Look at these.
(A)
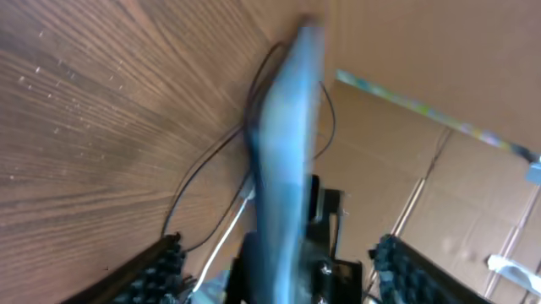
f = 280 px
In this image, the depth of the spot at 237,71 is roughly 40.3 cm.
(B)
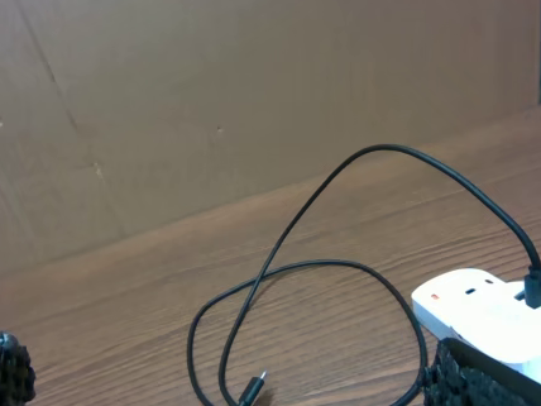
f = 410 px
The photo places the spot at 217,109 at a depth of 59.4 cm.
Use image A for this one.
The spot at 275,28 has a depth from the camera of 43.7 cm.
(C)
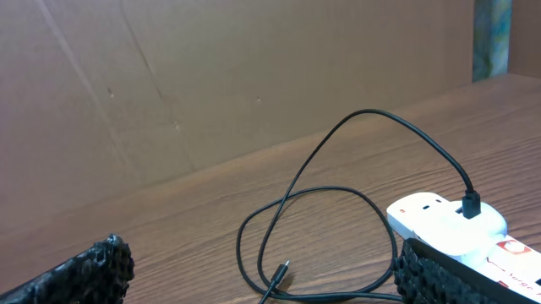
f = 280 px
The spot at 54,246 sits 54.3 cm from the camera.
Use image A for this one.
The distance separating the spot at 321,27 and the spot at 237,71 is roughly 32.9 cm.
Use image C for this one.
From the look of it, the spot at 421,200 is 32.0 cm from the camera.
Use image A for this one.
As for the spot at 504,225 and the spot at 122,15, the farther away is the spot at 504,225.
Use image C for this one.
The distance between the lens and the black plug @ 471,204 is 23.3 cm.
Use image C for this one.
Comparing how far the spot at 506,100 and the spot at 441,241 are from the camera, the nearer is the spot at 441,241.
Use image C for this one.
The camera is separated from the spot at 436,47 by 59.3 cm.
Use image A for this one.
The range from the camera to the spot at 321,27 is 63.0 cm.
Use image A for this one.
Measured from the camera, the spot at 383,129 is 102.9 cm away.
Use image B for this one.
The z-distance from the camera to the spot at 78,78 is 54.9 cm.
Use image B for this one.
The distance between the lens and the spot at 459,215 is 46.0 cm.
